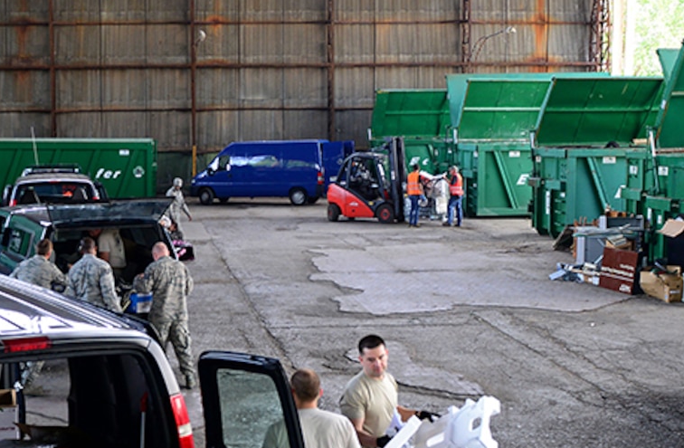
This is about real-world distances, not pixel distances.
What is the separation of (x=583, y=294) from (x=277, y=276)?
4.66 meters

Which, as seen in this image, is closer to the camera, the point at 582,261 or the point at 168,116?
the point at 582,261

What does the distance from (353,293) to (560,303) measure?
2.82 meters

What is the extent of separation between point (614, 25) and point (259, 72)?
12.3 meters

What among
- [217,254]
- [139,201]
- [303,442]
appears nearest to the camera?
[303,442]

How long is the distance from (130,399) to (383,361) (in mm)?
1385

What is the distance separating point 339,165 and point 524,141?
502cm

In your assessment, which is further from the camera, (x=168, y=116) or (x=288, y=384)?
(x=168, y=116)

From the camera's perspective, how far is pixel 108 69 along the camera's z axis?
33.9 m

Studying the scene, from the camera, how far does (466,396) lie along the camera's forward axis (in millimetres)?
9506

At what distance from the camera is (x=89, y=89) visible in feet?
111

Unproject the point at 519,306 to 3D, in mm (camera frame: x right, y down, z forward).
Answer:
(2335, 1107, 14102)

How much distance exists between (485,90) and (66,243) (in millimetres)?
17051

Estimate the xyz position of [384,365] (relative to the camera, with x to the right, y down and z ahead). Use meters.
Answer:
(0.21, 0.73, 5.37)

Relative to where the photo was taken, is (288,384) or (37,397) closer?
(288,384)

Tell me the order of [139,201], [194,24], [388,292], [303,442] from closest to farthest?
1. [303,442]
2. [139,201]
3. [388,292]
4. [194,24]

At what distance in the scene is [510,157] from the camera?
26.1 meters

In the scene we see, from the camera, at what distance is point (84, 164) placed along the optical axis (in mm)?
29555

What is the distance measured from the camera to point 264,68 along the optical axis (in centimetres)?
3494

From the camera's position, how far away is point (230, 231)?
937 inches

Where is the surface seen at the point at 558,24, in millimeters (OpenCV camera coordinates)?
(7288, -6774, 36801)

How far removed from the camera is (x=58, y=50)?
1327 inches

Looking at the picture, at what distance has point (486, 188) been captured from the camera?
85.9 ft
